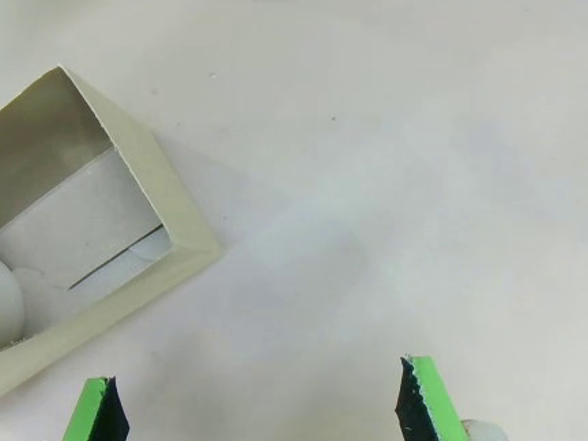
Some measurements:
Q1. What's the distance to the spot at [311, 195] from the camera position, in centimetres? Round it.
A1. Depth: 24 cm.

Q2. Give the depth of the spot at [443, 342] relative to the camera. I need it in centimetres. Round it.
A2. Around 23 cm.

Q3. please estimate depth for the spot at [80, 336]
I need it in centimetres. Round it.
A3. It's roughly 21 cm from the lens.

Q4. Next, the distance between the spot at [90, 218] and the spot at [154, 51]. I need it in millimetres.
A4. My estimate is 101 mm.

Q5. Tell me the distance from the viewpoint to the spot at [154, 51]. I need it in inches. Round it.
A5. About 10 in.

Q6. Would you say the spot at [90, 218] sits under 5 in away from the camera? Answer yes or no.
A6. No

